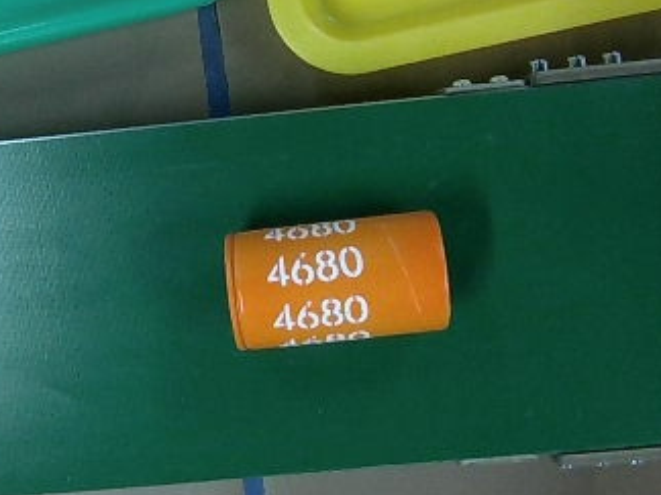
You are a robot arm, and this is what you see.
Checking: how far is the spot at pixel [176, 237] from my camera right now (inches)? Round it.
The camera sees the spot at pixel [176, 237] at a depth of 15 in.

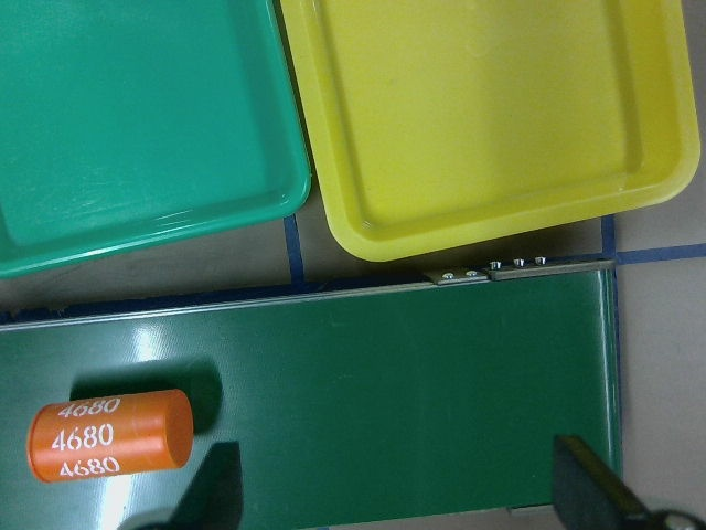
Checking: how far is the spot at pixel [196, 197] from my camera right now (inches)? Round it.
The camera sees the spot at pixel [196, 197] at a depth of 15 in.

